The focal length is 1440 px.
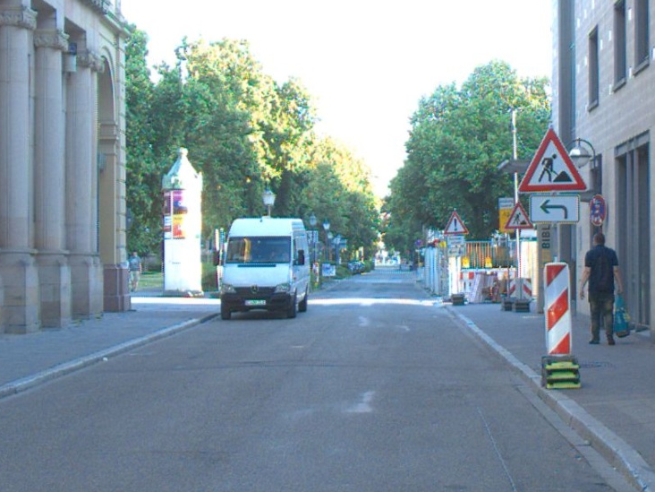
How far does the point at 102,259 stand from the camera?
37.8 m

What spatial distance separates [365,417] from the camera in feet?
46.1

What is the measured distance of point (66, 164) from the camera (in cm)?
3332

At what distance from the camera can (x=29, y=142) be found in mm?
28057

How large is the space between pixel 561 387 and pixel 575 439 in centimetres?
395

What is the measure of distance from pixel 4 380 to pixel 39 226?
1209 centimetres

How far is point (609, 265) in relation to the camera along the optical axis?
23.8 m

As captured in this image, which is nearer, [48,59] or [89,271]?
[48,59]

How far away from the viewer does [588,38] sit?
1245 inches

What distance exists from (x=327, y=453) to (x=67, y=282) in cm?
2008

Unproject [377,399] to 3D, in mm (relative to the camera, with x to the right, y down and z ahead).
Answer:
(547, 1595, 15829)

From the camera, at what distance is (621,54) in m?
27.6

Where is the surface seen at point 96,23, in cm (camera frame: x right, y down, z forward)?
(-538, -494, 3414)

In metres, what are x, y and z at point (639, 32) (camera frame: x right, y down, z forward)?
(5.51, -3.58, 25.24)

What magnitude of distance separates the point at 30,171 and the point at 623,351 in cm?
1236

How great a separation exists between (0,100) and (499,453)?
724 inches

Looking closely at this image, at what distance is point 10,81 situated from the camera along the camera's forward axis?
27.8 m

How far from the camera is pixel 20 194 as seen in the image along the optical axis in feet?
91.1

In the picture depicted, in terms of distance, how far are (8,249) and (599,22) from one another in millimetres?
12696
